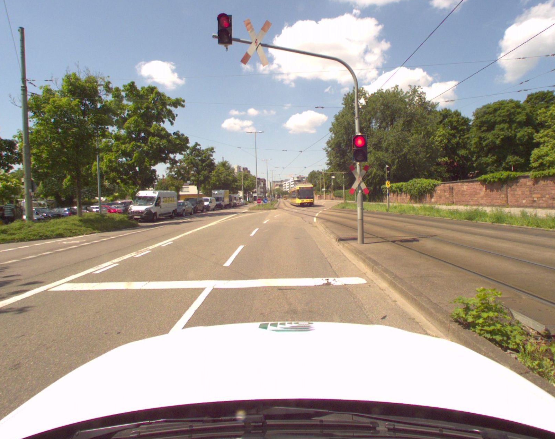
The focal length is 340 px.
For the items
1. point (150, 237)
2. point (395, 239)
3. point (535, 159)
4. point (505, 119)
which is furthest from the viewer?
point (505, 119)

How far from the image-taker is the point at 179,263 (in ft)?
25.9

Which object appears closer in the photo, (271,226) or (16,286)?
(16,286)

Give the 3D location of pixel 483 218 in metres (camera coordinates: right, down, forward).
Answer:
(8.61, -0.05, 13.98)

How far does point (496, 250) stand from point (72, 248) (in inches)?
507

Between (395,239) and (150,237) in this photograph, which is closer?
(395,239)

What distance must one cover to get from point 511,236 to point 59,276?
38.1 ft

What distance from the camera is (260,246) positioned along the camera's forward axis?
10441 millimetres

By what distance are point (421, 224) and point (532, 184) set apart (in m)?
9.81

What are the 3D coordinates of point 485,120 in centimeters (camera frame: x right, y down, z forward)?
(4566, -2150, 7181)

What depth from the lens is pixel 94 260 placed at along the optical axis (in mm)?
8968

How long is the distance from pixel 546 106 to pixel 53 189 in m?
100

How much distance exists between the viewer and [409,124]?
49.5 m

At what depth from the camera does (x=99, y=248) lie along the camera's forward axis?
11196 mm

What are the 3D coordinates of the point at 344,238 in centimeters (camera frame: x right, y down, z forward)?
(212, 56, 1066)

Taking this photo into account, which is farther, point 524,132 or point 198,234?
point 524,132

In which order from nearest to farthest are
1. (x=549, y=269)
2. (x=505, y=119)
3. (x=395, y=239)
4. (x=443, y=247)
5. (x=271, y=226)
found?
1. (x=549, y=269)
2. (x=443, y=247)
3. (x=395, y=239)
4. (x=271, y=226)
5. (x=505, y=119)

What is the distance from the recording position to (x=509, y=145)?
71004mm

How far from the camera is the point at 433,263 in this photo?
652 centimetres

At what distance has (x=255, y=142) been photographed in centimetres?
4412

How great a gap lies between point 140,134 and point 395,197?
30.5 meters

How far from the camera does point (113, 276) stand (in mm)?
6846

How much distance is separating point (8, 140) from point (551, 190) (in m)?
33.0
